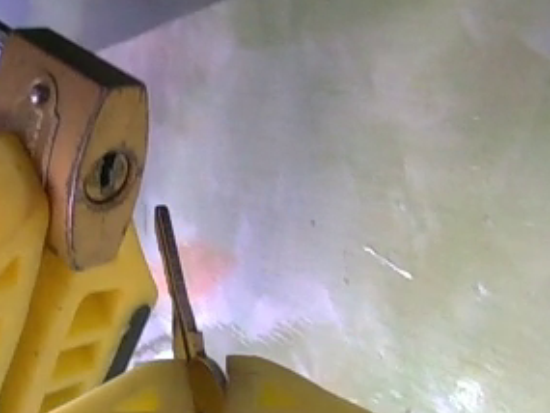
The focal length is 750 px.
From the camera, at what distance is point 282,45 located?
0.20 metres

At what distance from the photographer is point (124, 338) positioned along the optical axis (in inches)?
5.71

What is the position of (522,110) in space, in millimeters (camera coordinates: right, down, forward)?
(41, -16, 131)

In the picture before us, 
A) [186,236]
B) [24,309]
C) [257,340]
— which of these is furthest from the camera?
[186,236]

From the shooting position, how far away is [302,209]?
20.0 centimetres

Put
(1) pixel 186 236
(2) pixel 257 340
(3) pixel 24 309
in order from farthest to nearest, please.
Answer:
1. (1) pixel 186 236
2. (2) pixel 257 340
3. (3) pixel 24 309

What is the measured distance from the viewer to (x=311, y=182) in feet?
0.64

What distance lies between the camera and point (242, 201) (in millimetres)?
233

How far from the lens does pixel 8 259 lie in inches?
4.25

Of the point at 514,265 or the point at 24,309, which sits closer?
the point at 24,309

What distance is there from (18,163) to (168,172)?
0.18 metres

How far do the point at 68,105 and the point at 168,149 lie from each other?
181 millimetres

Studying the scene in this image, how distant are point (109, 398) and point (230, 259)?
163 mm

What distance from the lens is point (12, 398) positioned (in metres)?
0.13

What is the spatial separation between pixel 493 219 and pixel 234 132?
0.11 meters

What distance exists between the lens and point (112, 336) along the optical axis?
141mm

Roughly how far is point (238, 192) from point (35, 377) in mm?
112

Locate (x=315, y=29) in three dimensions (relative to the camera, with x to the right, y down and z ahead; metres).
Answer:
(0.010, -0.043, 0.183)

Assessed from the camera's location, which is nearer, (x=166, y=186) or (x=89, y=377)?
(x=89, y=377)

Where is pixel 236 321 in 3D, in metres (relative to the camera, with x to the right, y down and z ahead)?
(-0.013, 0.036, 0.246)

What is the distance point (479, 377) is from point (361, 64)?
0.223ft

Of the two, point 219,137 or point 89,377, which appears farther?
point 219,137

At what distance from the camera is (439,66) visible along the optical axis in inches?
5.77
